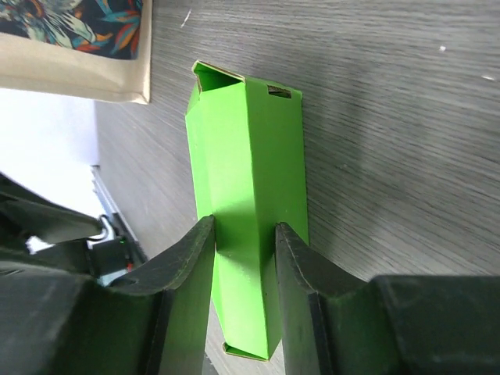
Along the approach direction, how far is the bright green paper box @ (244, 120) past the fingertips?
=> 0.02m
